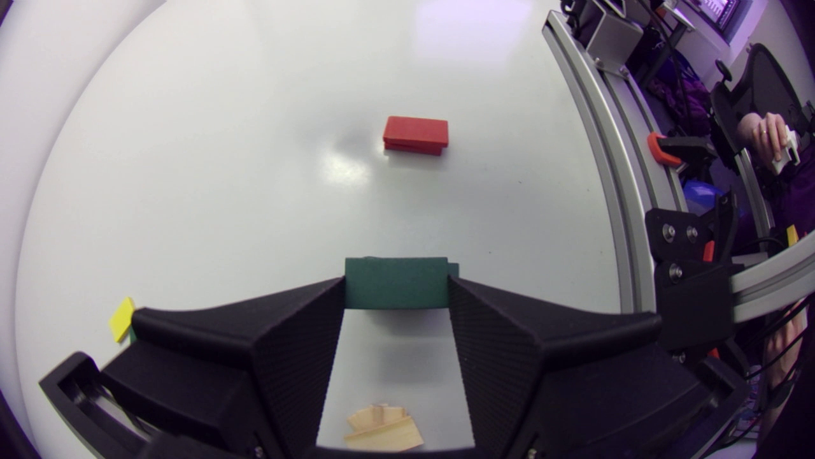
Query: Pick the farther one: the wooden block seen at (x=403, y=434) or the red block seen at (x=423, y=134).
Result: The red block is the more distant one.
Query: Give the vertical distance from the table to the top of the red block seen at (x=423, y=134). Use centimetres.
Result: It reaches 1.7 centimeters.
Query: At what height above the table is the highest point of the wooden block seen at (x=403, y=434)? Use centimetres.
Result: Its top is 1.8 centimeters up.
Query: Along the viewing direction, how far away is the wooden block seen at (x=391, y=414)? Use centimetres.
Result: Maybe 12.8 centimeters.
